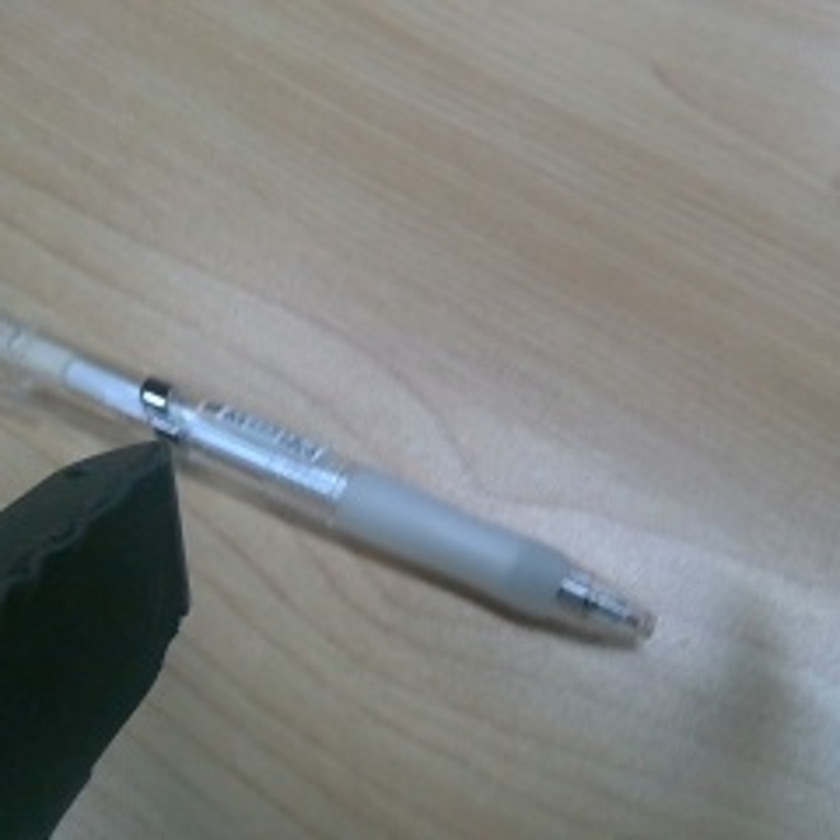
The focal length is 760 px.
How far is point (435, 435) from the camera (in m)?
0.142
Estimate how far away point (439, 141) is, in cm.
17.1
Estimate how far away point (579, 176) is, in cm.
16.6
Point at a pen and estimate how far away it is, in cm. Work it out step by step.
Pixel: (334, 491)
Opposite edges: (273, 500), (300, 436)
Size in pixels = √((300 − 273)² + (500 − 436)²) = 69 px
Real size ≈ 1.2 cm
Distance = focal length × real size ÷ size in pixels = 760 × 1.2 ÷ 69 = 13.2 cm
